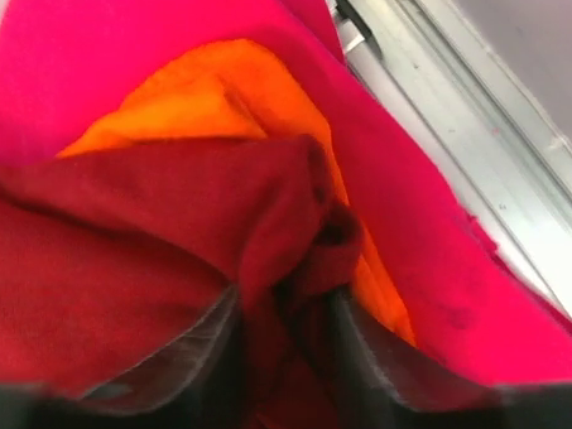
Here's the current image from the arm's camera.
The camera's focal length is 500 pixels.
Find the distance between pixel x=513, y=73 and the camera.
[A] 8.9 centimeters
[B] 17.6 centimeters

B

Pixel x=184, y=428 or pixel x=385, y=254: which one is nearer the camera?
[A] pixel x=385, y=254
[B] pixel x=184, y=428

B

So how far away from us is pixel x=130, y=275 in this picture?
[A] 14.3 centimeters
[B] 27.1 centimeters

A

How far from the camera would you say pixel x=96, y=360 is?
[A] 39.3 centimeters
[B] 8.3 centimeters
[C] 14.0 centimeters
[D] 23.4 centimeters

C

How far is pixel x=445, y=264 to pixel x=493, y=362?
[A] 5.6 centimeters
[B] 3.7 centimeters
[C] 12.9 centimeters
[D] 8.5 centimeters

B

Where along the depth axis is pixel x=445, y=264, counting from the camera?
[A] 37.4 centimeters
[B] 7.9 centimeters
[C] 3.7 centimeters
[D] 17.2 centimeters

D

